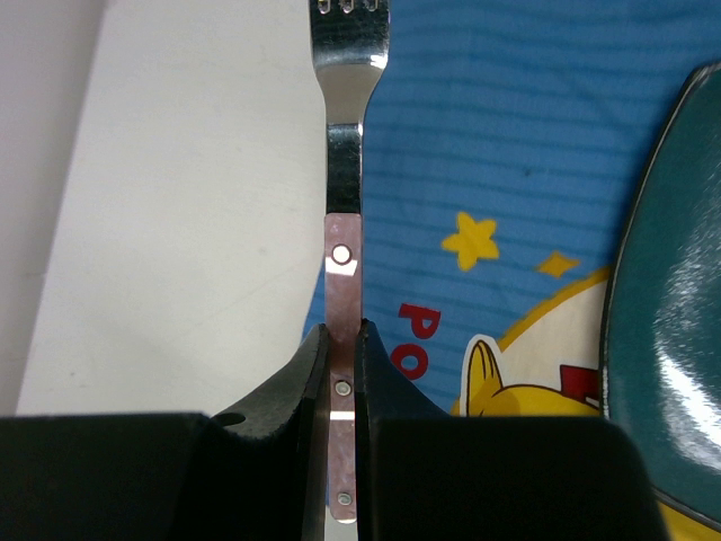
Q1. Tell me the distance from the viewpoint to the plate at pixel (676, 306). Tell me briefly.
A1. The camera is 6.7 inches from the plate at pixel (676, 306).

Q2. Tell me the distance from the viewpoint to the fork at pixel (344, 169). Tell me briefly.
A2. The camera is 5.2 inches from the fork at pixel (344, 169).

Q3. Tell me the distance from the viewpoint to the spot at (242, 160). Tell me briefly.
A3. The camera is 12.0 inches from the spot at (242, 160).

Q4. Tell me the distance from the viewpoint to the spot at (521, 108). Tell me briefly.
A4. The camera is 8.1 inches from the spot at (521, 108).

